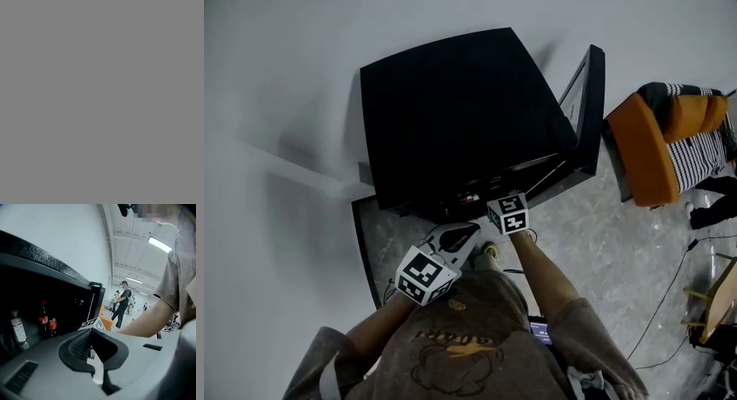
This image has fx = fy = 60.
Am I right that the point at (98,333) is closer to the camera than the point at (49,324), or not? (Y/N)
Y

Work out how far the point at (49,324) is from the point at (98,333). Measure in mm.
Straight line: 376mm.

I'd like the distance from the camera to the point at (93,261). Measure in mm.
Its depth is about 1015mm.

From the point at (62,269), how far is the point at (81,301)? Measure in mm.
Looks like 214mm.

